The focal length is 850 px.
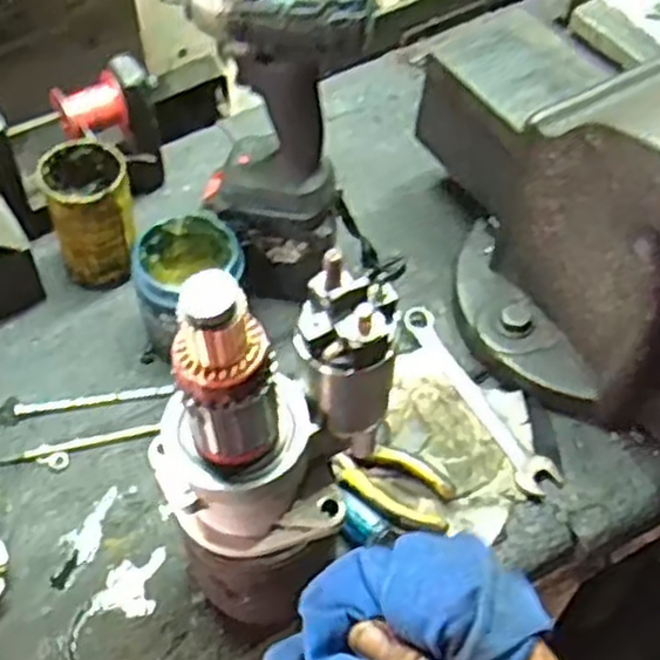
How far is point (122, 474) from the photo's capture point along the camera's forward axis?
2.274 ft

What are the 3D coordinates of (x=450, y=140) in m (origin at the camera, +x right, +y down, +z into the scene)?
(0.105, -0.167, 0.826)

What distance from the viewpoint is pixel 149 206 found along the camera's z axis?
90.9 centimetres

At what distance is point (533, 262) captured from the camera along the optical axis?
0.753 metres

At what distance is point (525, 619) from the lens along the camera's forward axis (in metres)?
0.346

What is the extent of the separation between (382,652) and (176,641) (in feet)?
1.015

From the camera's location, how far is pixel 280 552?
531 mm

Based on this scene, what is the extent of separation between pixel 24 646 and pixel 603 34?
89.7 centimetres

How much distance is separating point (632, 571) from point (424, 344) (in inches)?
35.36

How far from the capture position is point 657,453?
713mm

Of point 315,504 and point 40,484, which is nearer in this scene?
point 315,504

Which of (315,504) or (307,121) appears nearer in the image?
(315,504)

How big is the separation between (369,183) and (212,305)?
0.554 meters

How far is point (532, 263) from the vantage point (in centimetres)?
75.7

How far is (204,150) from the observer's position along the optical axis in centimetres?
93.0

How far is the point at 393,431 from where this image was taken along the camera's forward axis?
0.718m

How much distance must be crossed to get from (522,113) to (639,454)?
0.292m

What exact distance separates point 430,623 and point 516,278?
48.8cm

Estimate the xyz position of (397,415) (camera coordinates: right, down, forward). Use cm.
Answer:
(5.6, 7.5, 72.5)

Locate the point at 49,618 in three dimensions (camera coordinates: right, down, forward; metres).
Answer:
(-0.220, 0.225, 0.620)
